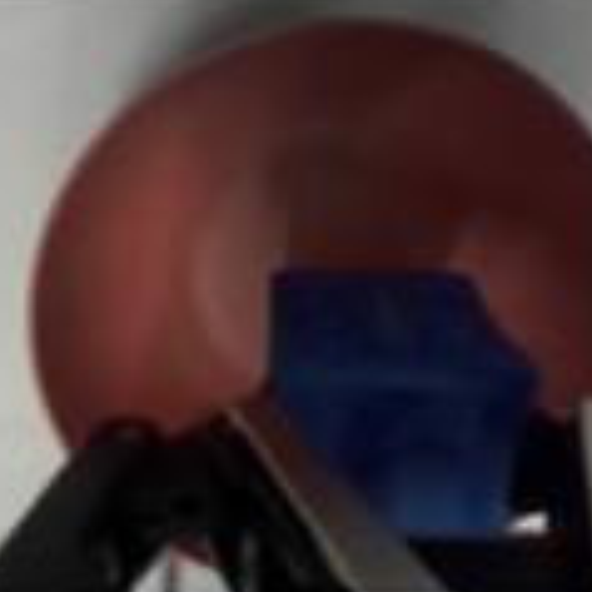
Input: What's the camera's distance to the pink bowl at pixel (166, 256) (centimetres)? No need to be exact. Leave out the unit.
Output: 20
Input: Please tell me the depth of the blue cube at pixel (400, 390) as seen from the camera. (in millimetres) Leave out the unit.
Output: 119
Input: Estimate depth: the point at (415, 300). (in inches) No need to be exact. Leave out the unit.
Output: 6
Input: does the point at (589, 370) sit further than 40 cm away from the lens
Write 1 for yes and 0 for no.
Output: 0
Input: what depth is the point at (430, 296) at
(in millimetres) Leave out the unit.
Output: 148
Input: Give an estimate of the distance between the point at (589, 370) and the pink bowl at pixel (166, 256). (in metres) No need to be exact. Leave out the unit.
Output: 0.14
